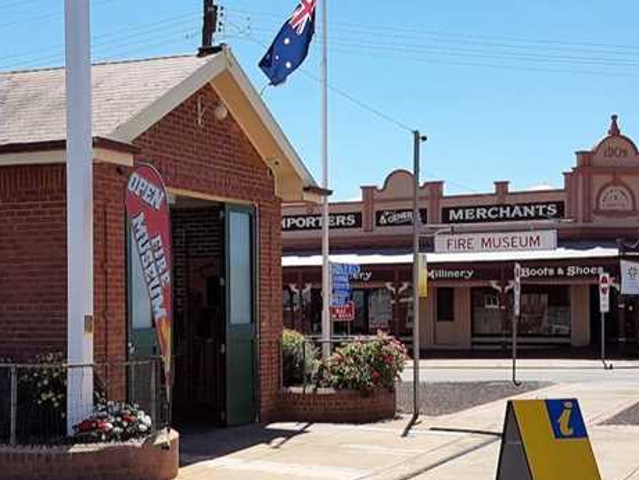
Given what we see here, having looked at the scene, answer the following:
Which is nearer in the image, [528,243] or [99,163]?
[99,163]

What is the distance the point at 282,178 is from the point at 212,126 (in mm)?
2094

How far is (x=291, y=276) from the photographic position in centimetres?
4257

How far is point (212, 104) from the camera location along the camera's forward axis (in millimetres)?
14718

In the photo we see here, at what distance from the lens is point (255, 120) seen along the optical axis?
15.5m

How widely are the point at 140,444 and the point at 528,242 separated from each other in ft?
94.2

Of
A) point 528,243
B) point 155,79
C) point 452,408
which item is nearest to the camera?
point 155,79

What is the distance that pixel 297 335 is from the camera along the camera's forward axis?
1724 centimetres

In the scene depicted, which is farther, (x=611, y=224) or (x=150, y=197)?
(x=611, y=224)

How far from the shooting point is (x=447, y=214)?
42.4 m

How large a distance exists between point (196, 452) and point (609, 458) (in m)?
4.49

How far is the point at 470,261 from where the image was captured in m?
39.0

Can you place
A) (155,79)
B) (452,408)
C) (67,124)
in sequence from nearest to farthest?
(67,124), (155,79), (452,408)

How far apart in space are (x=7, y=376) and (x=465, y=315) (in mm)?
31653

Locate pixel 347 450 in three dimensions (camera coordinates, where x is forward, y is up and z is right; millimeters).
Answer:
(13228, -2374, 313)

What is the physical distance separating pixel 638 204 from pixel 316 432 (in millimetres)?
27659

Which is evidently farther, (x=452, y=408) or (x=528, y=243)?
(x=528, y=243)

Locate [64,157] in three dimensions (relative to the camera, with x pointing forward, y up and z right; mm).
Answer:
(11859, 836, -2587)

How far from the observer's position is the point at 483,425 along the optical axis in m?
15.9

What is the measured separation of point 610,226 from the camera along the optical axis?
40007 mm

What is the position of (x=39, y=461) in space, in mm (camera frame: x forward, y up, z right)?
(10337, -1959, -2481)

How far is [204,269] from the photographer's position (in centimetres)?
1564

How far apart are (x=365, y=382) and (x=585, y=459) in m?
7.66
